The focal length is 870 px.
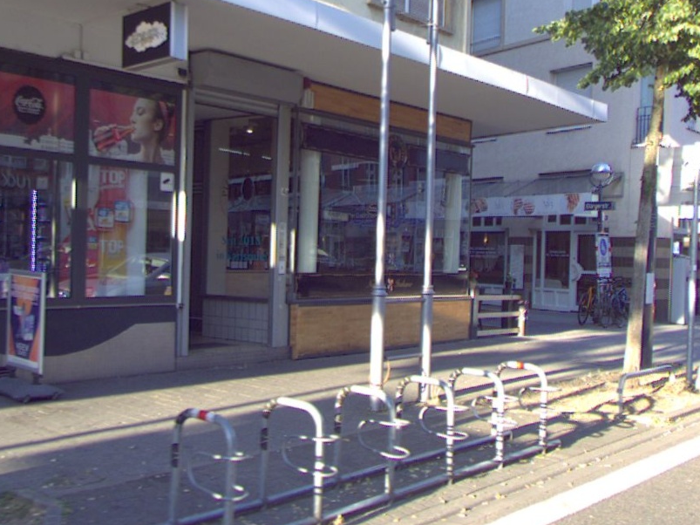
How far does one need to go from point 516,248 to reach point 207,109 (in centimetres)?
1550

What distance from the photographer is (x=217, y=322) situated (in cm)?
1228

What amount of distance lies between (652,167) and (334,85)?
13.7ft

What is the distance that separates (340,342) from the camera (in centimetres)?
1225

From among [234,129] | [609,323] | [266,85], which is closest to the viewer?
[266,85]

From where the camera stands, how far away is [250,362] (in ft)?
35.7

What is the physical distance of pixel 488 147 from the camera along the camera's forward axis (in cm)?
2668

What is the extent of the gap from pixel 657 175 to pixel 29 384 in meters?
8.87

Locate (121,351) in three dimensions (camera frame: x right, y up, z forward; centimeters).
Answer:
(-252, -94, 931)

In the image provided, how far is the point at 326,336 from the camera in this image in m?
12.0

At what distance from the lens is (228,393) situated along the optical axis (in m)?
8.55

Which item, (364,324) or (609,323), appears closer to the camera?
(364,324)

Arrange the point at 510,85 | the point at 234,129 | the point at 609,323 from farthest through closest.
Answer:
the point at 609,323 → the point at 234,129 → the point at 510,85

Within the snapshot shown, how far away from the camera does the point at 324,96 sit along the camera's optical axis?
1192cm

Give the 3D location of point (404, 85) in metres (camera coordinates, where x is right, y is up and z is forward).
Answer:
(0.73, 2.41, 12.42)

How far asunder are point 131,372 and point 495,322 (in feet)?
37.2

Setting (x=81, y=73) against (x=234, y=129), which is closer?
(x=81, y=73)

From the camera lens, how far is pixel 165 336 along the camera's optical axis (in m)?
9.82

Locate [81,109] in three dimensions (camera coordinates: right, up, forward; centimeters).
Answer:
(-282, 155, 880)

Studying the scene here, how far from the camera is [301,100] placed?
11.5 meters

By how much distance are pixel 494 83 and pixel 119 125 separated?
553 cm

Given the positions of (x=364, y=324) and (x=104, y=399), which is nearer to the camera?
(x=104, y=399)

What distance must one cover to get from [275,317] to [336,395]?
2.63 meters
